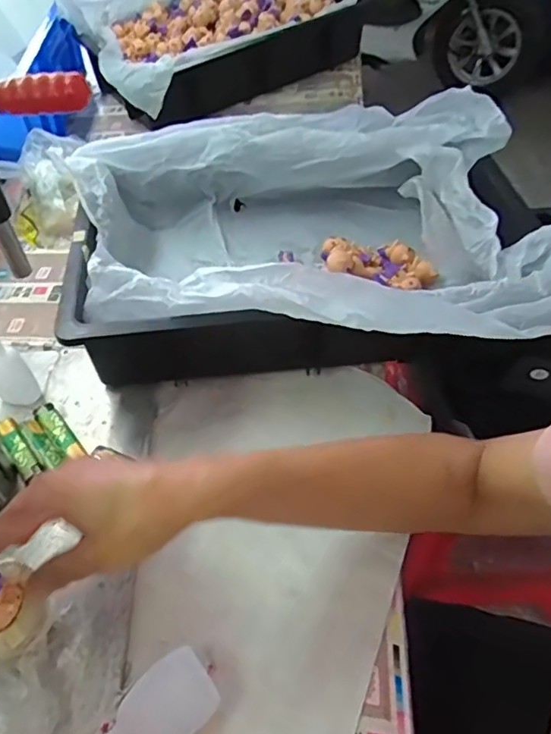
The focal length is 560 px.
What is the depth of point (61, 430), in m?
0.51
